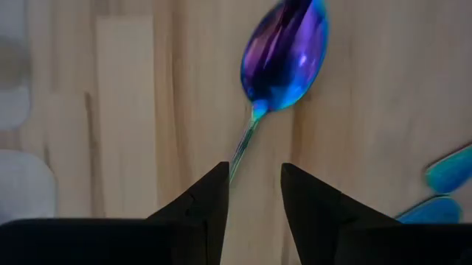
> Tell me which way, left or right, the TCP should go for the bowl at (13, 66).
left
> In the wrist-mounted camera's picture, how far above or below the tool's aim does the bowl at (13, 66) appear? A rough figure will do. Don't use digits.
up by four centimetres
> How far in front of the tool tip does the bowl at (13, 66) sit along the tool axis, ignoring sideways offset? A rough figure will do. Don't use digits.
eight centimetres
